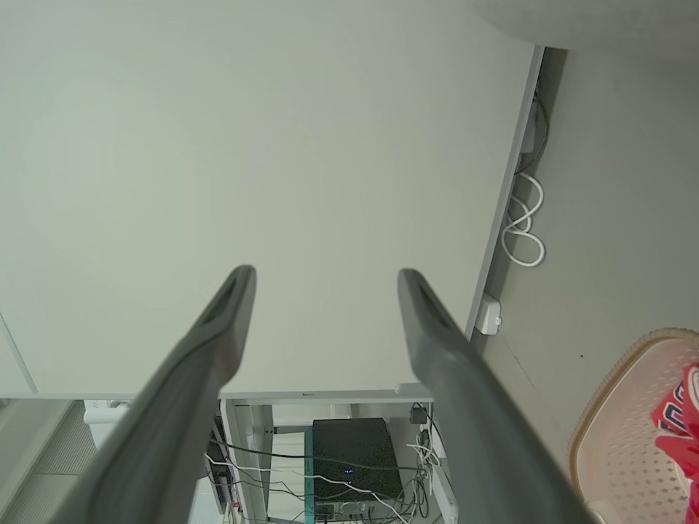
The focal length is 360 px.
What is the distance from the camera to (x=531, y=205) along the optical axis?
0.81 metres

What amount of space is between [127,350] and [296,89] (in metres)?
0.76

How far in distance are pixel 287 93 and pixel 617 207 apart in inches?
23.28

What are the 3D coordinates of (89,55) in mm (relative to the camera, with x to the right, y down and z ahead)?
(-448, -356, 569)

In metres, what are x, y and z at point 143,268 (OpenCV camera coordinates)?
(-0.464, 0.016, 0.773)

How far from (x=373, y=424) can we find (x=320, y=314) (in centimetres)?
185.7

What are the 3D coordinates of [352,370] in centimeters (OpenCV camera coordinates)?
(0.5, 30.1, 99.2)

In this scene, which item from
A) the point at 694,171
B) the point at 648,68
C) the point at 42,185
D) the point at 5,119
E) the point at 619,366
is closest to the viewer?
the point at 619,366

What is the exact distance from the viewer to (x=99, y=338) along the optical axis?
85.0cm

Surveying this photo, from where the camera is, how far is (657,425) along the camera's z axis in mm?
438

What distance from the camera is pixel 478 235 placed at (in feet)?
2.72

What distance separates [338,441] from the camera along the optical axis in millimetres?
2272

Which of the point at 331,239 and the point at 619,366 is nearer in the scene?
the point at 619,366

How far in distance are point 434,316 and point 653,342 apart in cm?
40.3

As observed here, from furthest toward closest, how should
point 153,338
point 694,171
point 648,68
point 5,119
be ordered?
point 153,338
point 5,119
point 648,68
point 694,171

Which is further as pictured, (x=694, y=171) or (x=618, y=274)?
(x=618, y=274)

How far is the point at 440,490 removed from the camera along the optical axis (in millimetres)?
1293

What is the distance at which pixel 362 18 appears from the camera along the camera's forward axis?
0.60 m

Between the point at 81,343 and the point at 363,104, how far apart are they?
88.8cm

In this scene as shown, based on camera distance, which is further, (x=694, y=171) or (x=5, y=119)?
(x=5, y=119)

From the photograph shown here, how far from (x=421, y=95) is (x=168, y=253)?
61.7cm

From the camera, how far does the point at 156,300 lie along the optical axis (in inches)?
32.17

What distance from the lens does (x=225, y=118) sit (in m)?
0.65
